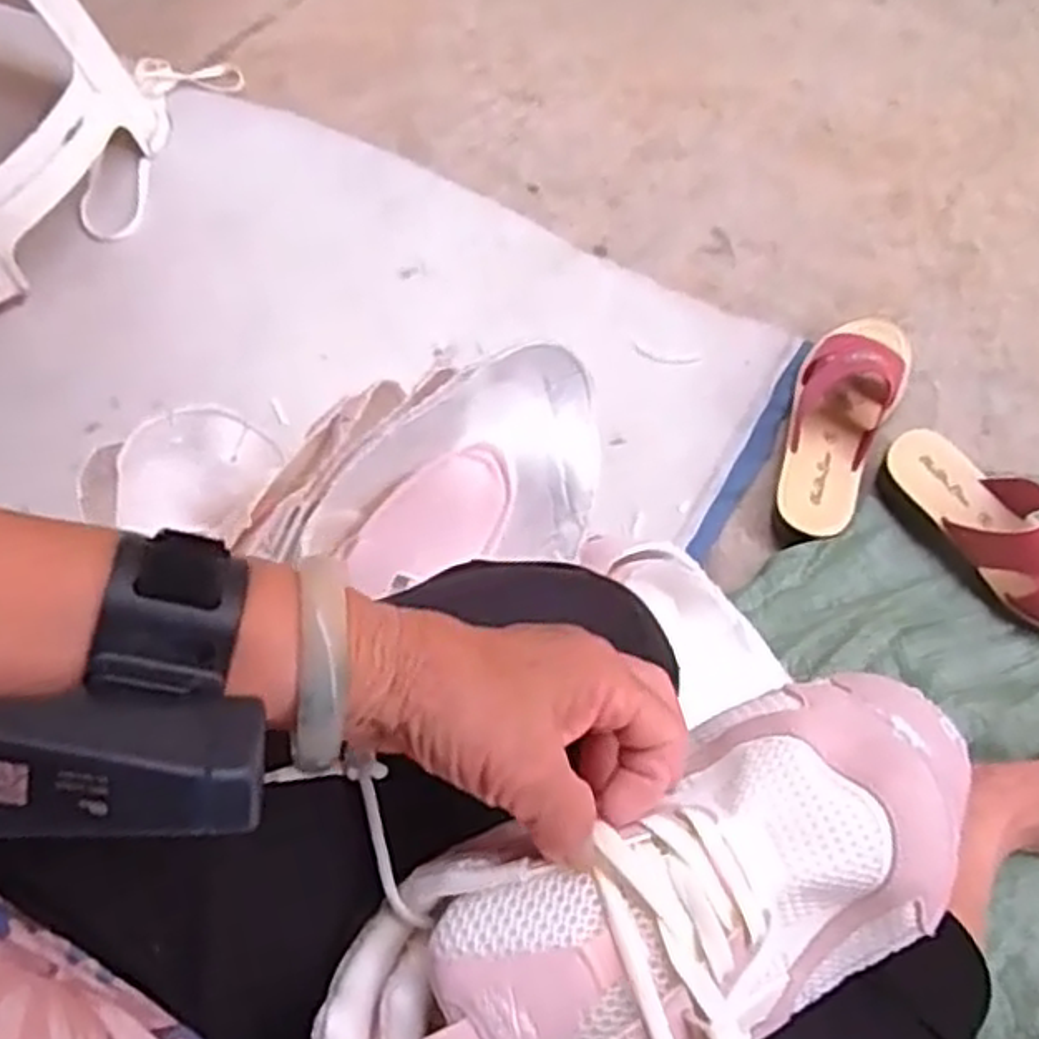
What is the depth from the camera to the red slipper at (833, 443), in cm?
83.7
